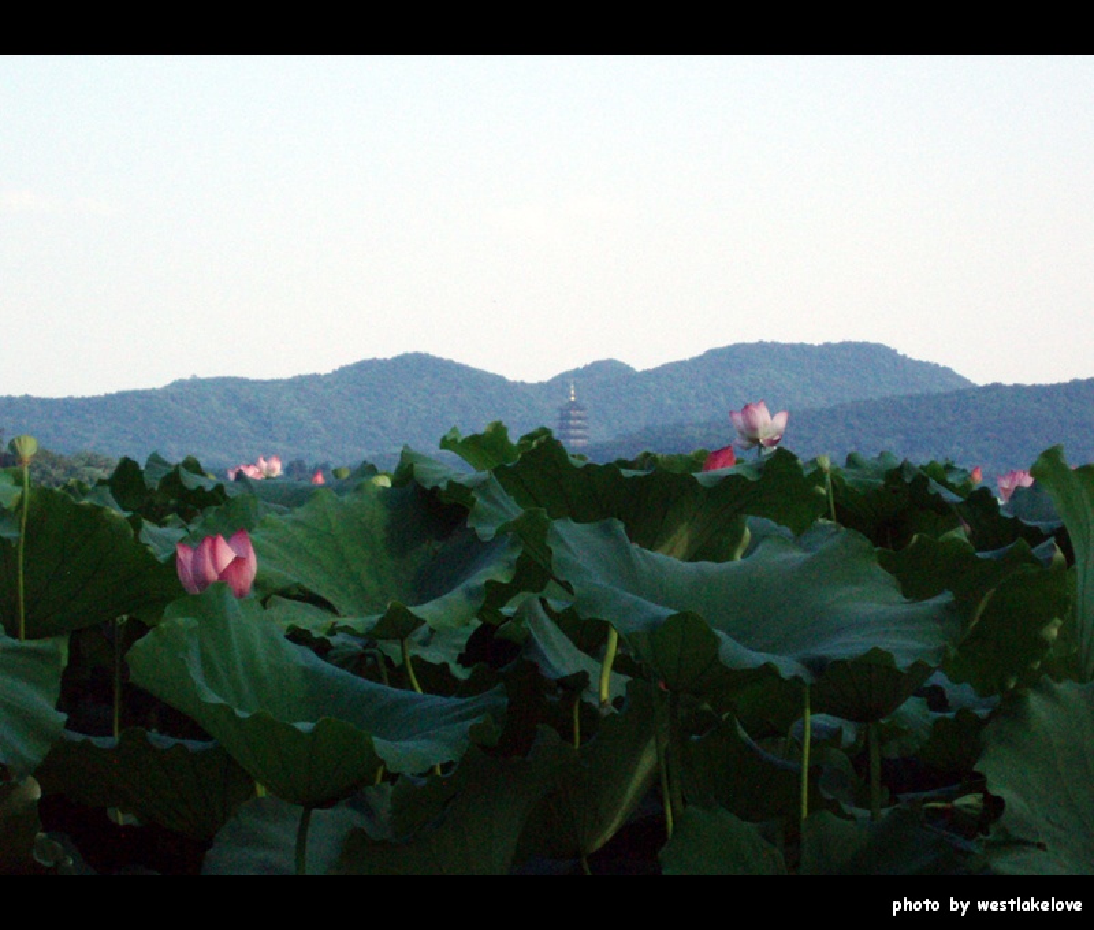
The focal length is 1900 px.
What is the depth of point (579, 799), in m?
2.692
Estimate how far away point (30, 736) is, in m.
2.819
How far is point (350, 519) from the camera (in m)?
3.738
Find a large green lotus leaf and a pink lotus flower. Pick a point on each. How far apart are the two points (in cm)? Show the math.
Large green lotus leaf: pixel (755, 602), depth ≈ 297.1 cm
Pink lotus flower: pixel (218, 564), depth ≈ 317.1 cm
Offset in the image plane ≈ 87.8 cm
Depth offset = 317.1 - 297.1 = 20.0 cm
Straight-line distance = √(offset in the image plane² + depth offset²) = √(87.8² + 20.0²) = 90.0 cm
